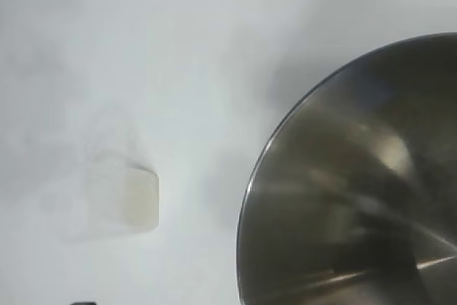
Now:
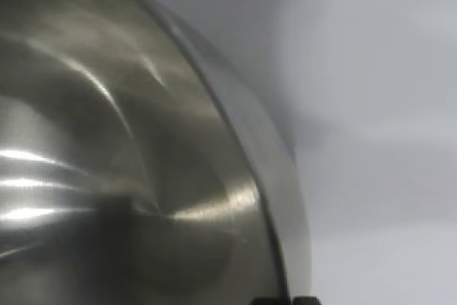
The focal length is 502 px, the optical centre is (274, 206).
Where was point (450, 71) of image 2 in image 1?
out of view
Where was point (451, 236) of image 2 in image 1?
out of view
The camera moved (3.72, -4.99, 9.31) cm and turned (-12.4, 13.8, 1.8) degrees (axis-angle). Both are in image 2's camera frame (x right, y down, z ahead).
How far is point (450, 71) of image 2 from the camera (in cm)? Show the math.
Match in image 1: out of view, so can't triangulate
Depth by eye ≈ 20.9 cm
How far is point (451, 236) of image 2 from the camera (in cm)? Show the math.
Match in image 1: out of view, so can't triangulate
Depth by eye ≈ 21.6 cm
